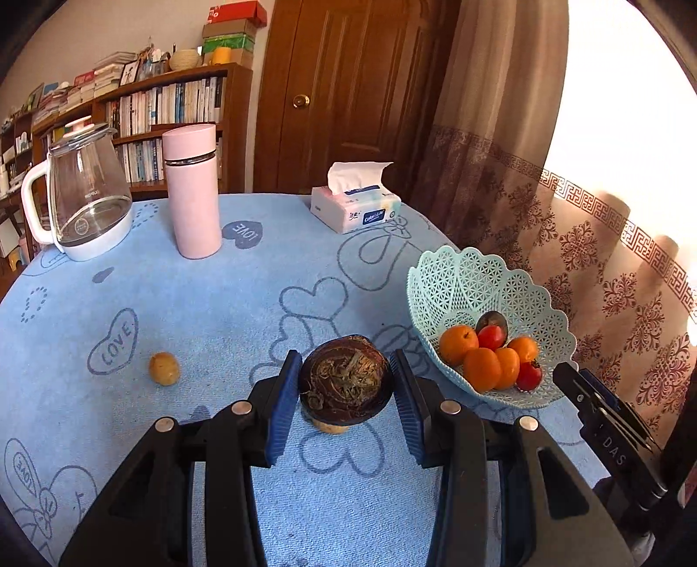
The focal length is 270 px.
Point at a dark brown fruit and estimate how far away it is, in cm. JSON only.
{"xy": [346, 380], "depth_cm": 9.9}
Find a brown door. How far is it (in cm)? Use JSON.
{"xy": [349, 87], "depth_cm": 95.2}
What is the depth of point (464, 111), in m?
0.706
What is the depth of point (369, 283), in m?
0.315
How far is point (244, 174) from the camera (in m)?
1.163
